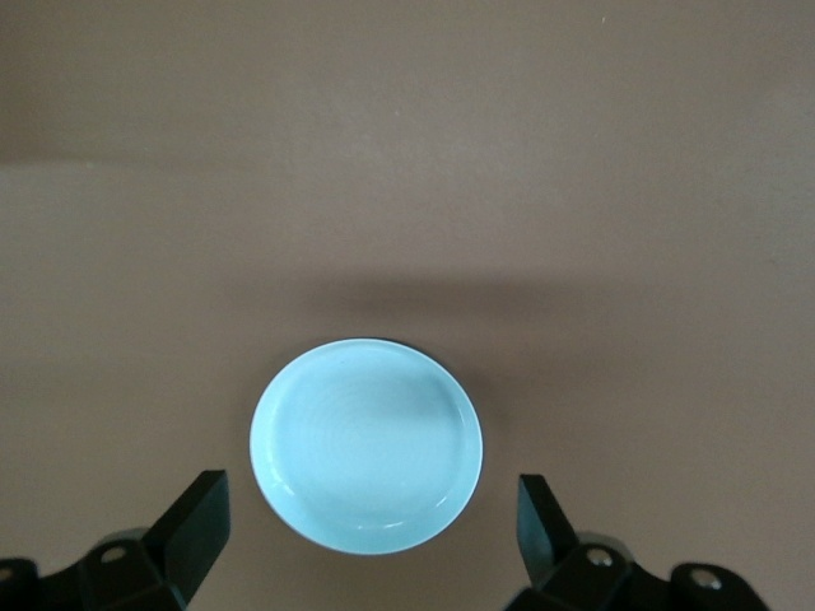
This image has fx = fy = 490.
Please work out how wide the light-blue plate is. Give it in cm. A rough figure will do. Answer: It's about 18cm across.
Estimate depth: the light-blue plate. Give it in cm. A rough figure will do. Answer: Estimated at 40cm.
